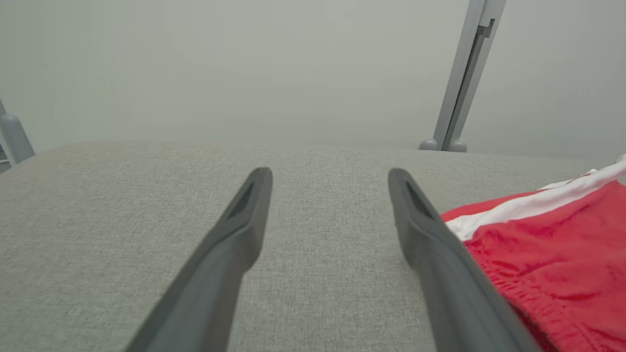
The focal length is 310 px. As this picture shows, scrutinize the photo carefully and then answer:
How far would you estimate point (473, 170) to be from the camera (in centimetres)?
34.5

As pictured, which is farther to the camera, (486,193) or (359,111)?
(359,111)

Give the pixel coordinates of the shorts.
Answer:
(613,264)

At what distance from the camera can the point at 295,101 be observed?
0.657 metres

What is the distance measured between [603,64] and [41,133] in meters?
1.286

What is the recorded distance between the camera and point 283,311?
7.70 inches

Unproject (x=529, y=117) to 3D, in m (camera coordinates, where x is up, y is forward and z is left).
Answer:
(0.133, 0.633, -0.489)

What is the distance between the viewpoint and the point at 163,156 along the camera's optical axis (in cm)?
36.3

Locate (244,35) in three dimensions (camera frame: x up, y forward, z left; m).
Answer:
(0.277, 0.589, 0.134)

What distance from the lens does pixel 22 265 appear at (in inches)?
8.95

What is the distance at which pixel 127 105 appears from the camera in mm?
699

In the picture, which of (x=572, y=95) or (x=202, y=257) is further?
(x=572, y=95)

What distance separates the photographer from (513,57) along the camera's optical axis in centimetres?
56.5

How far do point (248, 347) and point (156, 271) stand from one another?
0.294 feet

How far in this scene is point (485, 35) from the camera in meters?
0.549

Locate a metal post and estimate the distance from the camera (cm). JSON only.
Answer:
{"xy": [469, 48], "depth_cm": 56.5}

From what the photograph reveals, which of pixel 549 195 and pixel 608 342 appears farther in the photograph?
pixel 549 195

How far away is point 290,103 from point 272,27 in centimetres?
15.7

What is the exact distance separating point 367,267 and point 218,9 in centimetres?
56.0
